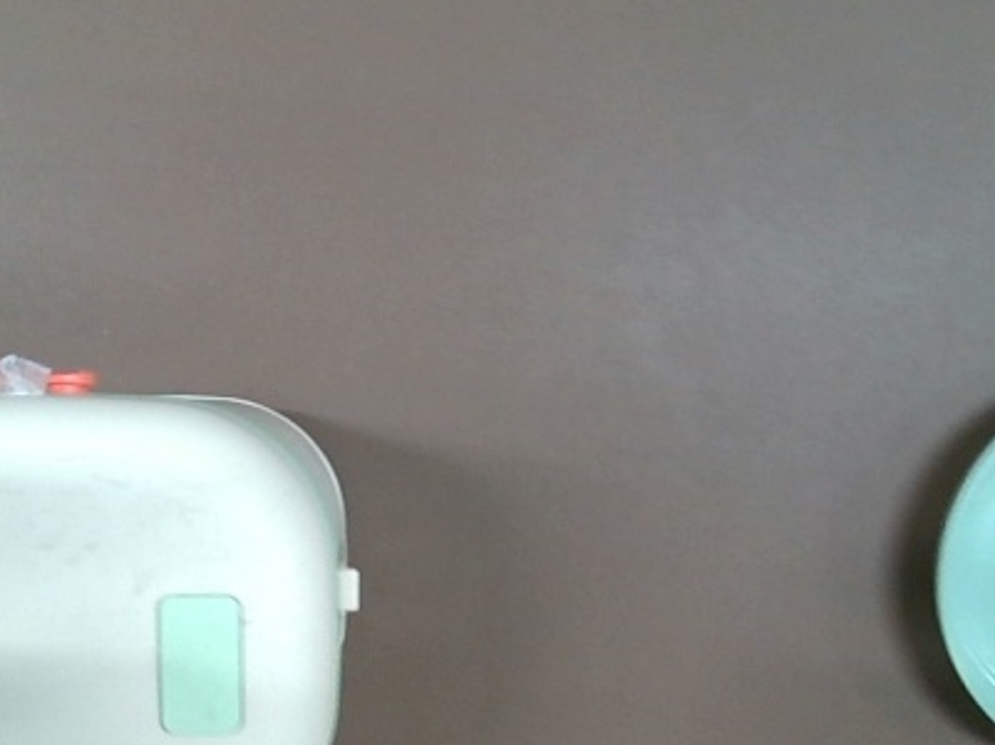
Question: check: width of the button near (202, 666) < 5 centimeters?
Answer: yes

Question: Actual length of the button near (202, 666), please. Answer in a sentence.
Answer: Taking its longest dimension, the button near (202, 666) measures about 4.5 centimeters.

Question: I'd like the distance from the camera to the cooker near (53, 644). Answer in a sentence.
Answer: The cooker near (53, 644) has a depth from the camera of 29.5 centimeters.

